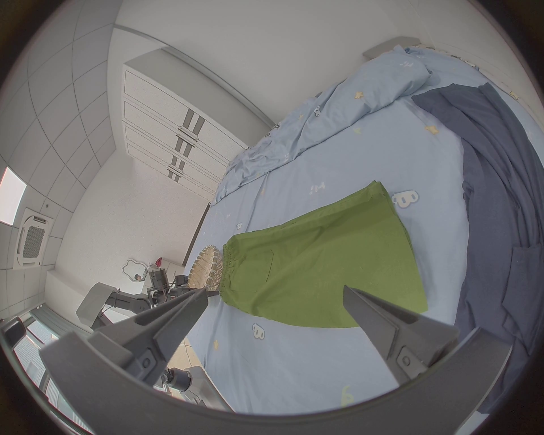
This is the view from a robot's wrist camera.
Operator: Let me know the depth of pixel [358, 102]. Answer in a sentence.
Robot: Seen from the camera, pixel [358, 102] lies at a depth of 357 mm.
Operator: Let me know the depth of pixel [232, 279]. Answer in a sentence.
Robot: Seen from the camera, pixel [232, 279] lies at a depth of 416 mm.
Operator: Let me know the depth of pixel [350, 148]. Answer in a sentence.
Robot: Seen from the camera, pixel [350, 148] lies at a depth of 369 mm.
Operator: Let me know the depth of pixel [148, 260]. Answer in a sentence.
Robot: Seen from the camera, pixel [148, 260] lies at a depth of 2535 mm.
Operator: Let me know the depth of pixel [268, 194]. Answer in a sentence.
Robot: Seen from the camera, pixel [268, 194] lies at a depth of 600 mm.
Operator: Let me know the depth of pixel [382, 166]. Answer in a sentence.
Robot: Seen from the camera, pixel [382, 166] lies at a depth of 269 mm.
